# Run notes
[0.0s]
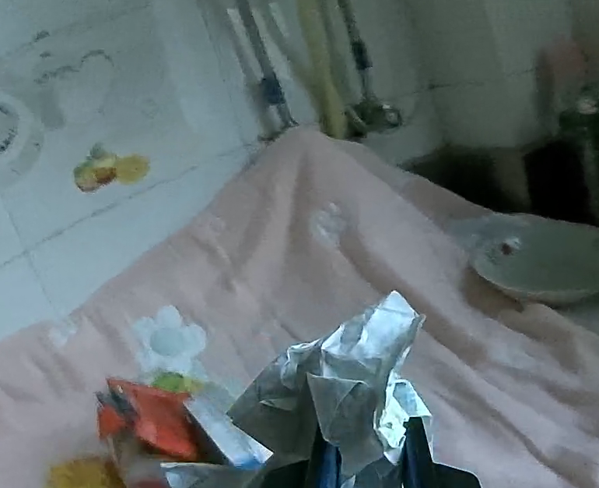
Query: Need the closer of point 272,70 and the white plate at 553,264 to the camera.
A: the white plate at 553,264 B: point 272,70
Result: A
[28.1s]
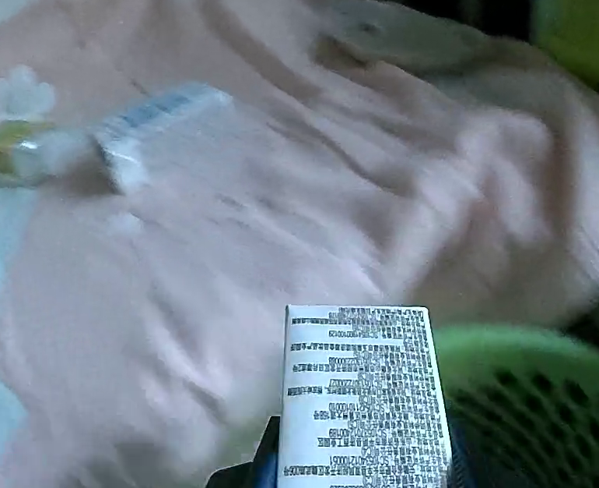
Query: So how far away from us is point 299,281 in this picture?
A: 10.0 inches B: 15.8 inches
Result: A
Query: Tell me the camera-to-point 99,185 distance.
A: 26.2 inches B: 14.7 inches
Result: B
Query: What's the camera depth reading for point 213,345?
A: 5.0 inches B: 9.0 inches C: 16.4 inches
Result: B
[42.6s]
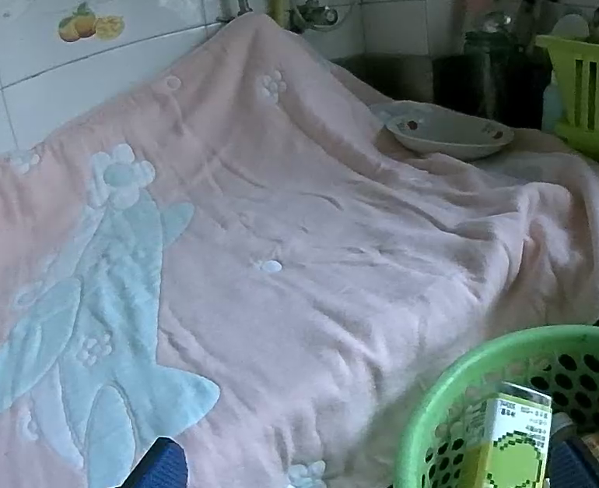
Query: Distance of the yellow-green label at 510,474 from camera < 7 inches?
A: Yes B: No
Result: B
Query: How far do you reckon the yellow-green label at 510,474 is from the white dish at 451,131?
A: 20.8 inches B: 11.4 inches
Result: A
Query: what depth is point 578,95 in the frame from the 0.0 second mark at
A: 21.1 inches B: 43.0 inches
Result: A
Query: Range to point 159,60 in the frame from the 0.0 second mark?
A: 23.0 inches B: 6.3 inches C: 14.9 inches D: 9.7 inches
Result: A
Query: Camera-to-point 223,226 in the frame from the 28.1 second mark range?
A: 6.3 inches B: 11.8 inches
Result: B
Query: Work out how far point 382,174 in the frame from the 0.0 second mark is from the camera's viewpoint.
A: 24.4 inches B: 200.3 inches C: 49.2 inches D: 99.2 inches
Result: A
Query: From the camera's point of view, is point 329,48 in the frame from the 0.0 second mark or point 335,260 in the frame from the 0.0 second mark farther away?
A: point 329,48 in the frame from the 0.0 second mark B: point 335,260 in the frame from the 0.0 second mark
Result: A
